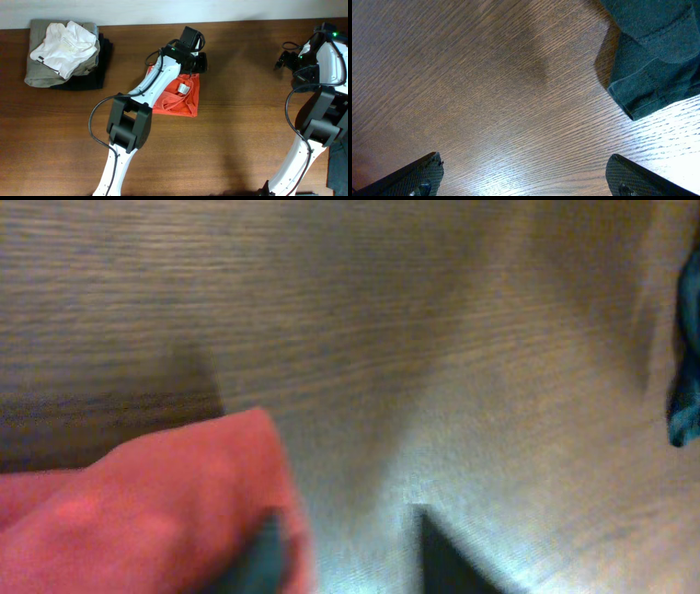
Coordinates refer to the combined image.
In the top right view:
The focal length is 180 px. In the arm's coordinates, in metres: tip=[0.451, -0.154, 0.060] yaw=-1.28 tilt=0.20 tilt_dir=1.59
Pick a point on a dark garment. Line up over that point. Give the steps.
Dark garment: at (656, 49)
Going straight down, the gripper lands at: (538, 110)
Offset right in the image ≈ 0.068 m
Offset up in the image ≈ 0.056 m
Image right, in the arm's axes = (cos(yaw), sin(yaw)) = (cos(-1.28), sin(-1.28)) = (0.287, -0.958)
Image up, in the arm's axes = (-sin(yaw), cos(yaw)) = (0.958, 0.287)
Move = offset right × image right + offset up × image up = 0.068 × (0.287, -0.958) + 0.056 × (0.958, 0.287) = (0.073, -0.049) m
Goal = tip + move = (0.451, -0.154) + (0.073, -0.049) = (0.524, -0.203) m
Distance to move = √(0.073² + (-0.049)²) = 0.088 m
Already lined up (within 0.02 m)? 0.088 ≥ 0.02, so no
